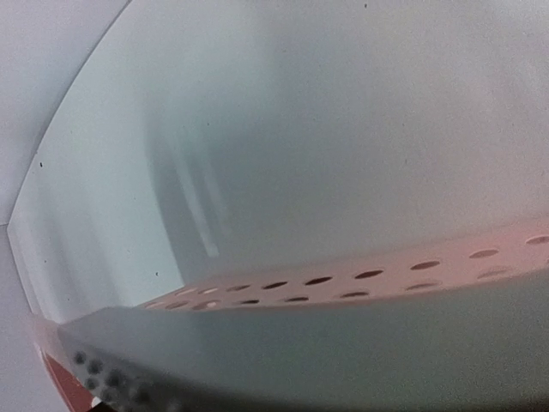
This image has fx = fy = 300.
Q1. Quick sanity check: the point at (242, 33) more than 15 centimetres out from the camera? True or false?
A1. false

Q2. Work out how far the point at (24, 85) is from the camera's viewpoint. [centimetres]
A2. 18.4 centimetres

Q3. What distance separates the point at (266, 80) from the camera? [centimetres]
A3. 9.9 centimetres

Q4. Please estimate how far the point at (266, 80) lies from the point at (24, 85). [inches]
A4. 9.5 inches

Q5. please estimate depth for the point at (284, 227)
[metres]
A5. 0.108 metres

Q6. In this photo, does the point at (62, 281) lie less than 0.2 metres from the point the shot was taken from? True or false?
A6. false

